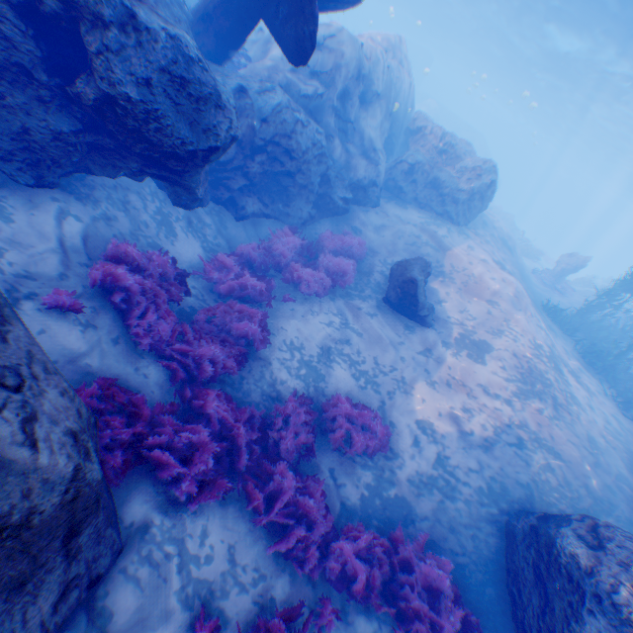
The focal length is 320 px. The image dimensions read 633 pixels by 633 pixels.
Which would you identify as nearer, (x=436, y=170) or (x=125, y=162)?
(x=125, y=162)

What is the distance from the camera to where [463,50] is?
42.9 metres

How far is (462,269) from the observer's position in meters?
11.6

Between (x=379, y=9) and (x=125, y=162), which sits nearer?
(x=125, y=162)

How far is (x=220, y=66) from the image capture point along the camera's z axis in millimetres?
8758

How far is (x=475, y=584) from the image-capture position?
5504mm

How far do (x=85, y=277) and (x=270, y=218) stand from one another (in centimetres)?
667

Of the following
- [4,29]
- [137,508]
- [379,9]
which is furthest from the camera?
[379,9]

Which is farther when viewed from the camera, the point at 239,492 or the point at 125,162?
the point at 125,162

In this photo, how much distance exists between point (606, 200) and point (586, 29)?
66.9 m

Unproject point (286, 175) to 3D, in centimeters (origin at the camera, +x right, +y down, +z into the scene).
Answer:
(-99, -463, 1041)

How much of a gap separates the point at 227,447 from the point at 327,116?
10.9 metres

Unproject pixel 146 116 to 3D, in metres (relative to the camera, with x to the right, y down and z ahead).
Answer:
(-2.57, -3.03, 4.79)

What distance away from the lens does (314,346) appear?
814cm

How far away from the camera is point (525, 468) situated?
7137 millimetres

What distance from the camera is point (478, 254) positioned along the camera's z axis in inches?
496

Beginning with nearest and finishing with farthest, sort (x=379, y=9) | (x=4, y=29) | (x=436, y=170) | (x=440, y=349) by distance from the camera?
(x=4, y=29), (x=440, y=349), (x=436, y=170), (x=379, y=9)

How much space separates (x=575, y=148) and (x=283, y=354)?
210ft

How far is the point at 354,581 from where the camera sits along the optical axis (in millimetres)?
4758

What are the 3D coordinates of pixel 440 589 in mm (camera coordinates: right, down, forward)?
(1958, 4314, 4992)

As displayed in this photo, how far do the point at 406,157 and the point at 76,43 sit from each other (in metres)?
12.3

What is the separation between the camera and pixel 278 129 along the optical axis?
902cm

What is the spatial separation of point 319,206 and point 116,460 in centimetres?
1039
